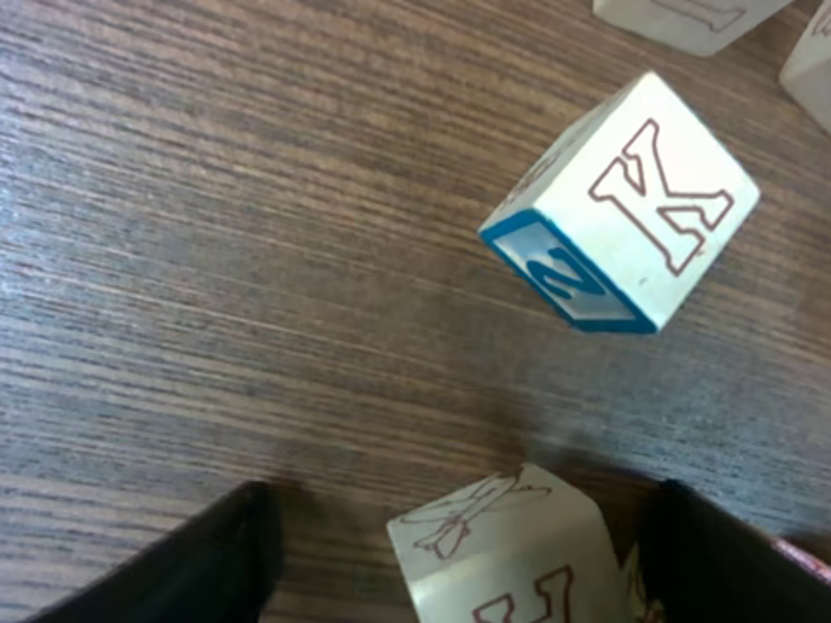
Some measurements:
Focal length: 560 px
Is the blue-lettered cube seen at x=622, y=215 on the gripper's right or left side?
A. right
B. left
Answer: A
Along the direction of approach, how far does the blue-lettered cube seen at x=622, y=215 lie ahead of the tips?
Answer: 0.013 m.
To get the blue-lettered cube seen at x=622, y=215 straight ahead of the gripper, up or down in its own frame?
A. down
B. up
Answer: B
